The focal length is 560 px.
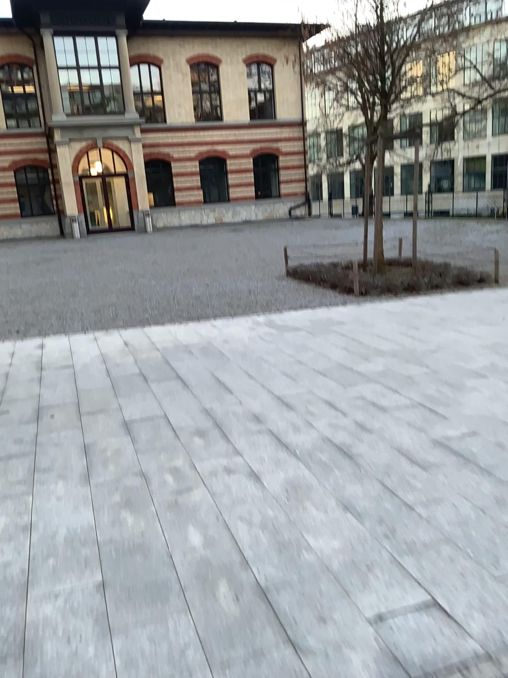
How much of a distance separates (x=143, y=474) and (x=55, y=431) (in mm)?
1022

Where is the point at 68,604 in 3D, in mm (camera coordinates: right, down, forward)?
(-724, 1070, 2205)

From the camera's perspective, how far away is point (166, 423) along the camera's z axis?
4.00 m

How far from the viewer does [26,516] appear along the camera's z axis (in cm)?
286

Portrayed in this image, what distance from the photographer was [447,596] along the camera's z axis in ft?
7.14

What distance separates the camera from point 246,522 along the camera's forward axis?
107 inches

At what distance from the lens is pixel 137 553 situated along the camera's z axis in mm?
2508

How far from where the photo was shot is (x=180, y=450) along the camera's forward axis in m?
3.56

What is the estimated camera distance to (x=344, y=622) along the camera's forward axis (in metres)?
2.06

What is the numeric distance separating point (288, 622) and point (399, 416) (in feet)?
7.11

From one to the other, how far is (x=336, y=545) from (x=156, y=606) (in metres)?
0.83

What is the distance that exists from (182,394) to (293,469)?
62.4 inches

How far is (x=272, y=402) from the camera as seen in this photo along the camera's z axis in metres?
4.35

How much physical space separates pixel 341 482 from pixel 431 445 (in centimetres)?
77

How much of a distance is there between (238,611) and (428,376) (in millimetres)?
3136

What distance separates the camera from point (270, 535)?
261 centimetres

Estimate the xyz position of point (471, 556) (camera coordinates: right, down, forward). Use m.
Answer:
(0.94, 0.97, 2.41)

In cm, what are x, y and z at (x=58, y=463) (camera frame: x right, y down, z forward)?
(-120, 81, 345)
